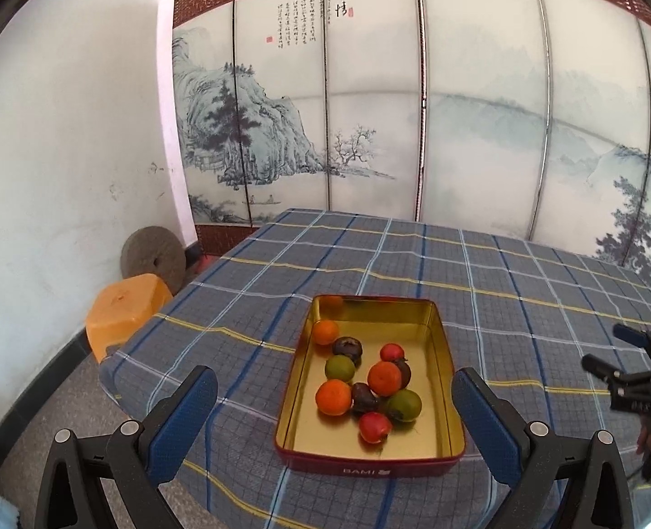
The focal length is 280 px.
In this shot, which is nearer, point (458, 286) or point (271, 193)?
point (458, 286)

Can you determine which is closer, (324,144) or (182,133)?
(324,144)

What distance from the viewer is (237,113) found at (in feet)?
4.25

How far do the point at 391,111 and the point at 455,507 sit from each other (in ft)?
3.84

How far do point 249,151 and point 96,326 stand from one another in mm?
1139

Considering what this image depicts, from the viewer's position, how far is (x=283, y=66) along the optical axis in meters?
1.11

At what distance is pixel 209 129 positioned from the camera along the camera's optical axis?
1.39m

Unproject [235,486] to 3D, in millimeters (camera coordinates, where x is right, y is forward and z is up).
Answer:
(-96, 208, -226)

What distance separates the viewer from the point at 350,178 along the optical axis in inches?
49.23

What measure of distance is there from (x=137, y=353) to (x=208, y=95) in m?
1.48

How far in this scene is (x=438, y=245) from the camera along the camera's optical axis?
644 mm

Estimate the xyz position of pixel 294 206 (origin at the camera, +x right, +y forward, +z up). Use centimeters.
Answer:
(-16.9, 147.5, 31.3)

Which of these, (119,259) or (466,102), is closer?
(466,102)

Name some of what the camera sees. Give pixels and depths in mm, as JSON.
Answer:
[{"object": "plaid table", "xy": [491, 269], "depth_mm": 537}, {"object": "red tin", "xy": [370, 466], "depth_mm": 189}, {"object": "fruits", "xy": [384, 378], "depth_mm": 269}]

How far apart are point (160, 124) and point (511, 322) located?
198.9 centimetres

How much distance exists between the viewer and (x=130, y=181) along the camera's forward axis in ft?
4.31

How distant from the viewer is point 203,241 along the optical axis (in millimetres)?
1846

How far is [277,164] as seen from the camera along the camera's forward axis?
4.555 feet
